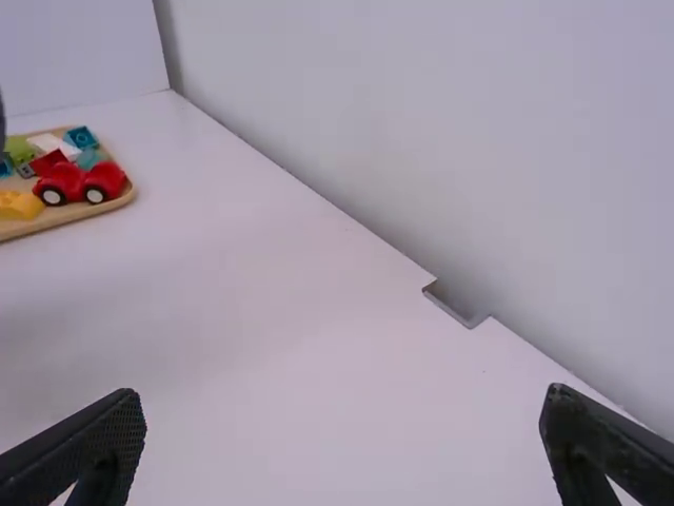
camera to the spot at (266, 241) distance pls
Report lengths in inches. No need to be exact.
19

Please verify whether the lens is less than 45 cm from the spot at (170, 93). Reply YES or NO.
NO

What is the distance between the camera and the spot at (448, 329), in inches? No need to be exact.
15

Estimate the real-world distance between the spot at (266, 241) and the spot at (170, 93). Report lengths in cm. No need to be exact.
56

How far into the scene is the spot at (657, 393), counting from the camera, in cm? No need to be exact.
32

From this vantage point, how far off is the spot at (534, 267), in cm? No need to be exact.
37

